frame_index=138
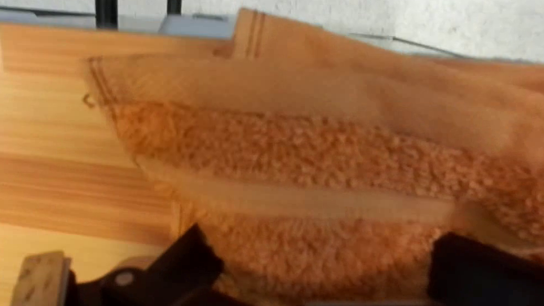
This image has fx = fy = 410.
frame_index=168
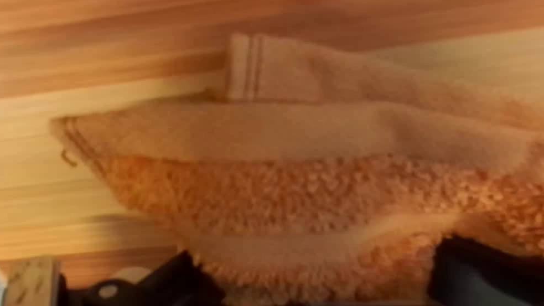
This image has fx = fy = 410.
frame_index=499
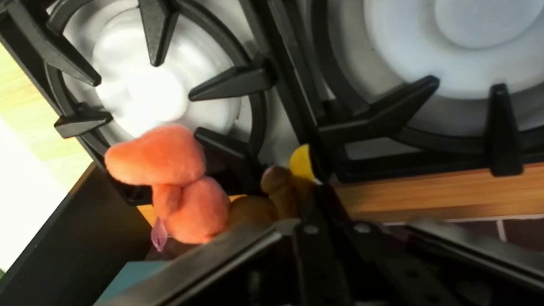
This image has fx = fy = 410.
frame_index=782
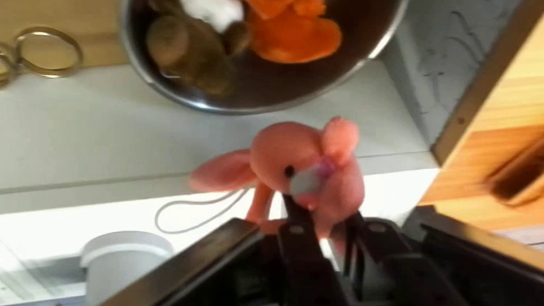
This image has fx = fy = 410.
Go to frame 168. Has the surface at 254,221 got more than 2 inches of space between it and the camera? Yes.
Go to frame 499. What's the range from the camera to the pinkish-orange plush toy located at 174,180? Looks like 6.9 inches.
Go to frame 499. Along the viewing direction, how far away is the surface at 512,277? I'd say 4.1 inches.
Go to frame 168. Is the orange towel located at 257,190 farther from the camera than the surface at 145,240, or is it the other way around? It's the surface at 145,240.
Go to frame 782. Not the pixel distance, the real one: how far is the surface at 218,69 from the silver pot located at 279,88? Straight line: 1.3 inches.
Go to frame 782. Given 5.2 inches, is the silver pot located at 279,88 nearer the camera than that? No.
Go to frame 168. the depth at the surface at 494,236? I'd say 4.9 inches.
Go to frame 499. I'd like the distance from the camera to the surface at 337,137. Roughly 6.9 inches from the viewpoint.
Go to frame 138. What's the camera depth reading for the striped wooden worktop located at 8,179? Maybe 5.8 inches.
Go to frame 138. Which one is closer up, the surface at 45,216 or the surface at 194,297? The surface at 194,297.
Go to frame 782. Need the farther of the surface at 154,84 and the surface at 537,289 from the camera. The surface at 154,84.
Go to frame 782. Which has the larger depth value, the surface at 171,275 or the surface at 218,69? The surface at 218,69 is further away.
